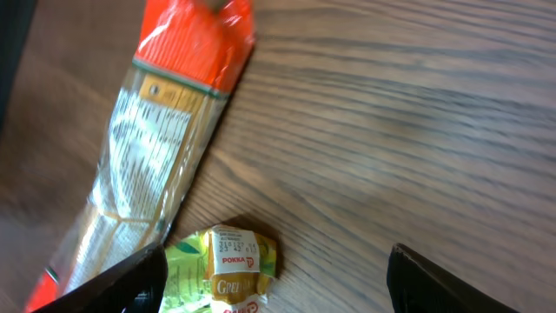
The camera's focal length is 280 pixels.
Along its own axes, the gripper should go toward the packet near <197, 40> by 5 cm to the left and 6 cm up.
The forward distance from the fingertips along the tool axis to the packet near <197, 40> is 10 cm.
